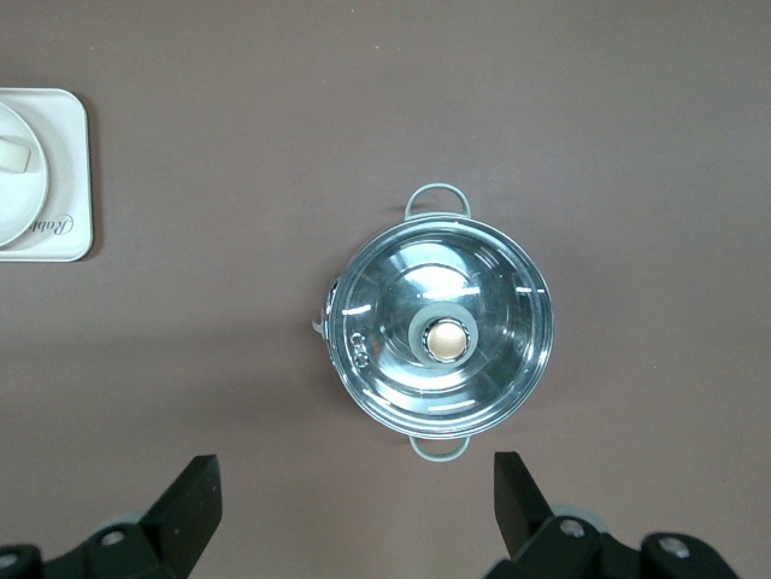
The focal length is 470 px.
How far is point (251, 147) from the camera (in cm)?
61.2
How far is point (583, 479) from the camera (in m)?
0.657
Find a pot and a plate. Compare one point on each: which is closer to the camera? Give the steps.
Pot: pixel (435, 326), depth ≈ 45.5 cm
Plate: pixel (22, 189), depth ≈ 60.8 cm
Compare the depths: 45.5 < 60.8
Answer: pot
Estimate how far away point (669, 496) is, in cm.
66.0
